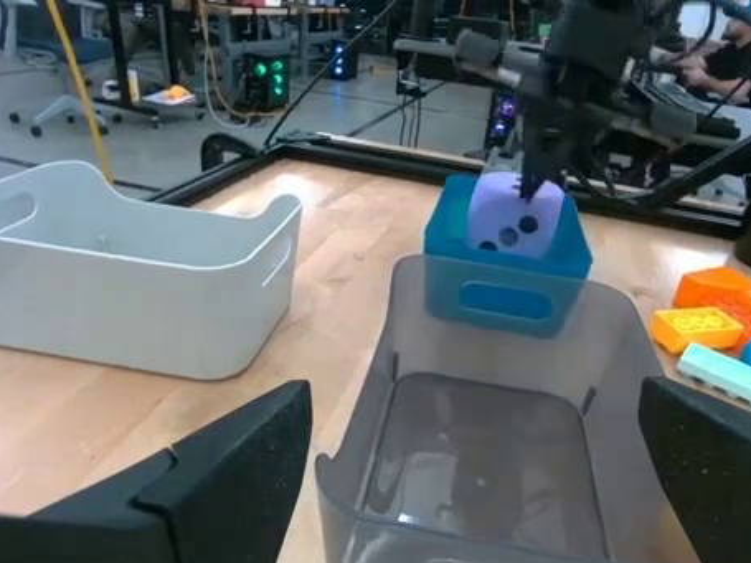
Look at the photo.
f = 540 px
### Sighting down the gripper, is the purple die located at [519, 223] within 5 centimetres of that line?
no

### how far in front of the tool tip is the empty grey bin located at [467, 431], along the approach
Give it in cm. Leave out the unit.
17.1

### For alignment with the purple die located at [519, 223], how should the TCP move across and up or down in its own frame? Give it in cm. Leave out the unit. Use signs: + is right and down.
[6.4, 3.0]

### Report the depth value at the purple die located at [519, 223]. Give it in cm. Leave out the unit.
42.3

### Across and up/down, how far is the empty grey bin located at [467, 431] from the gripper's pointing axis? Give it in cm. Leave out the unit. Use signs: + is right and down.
[1.5, 12.2]

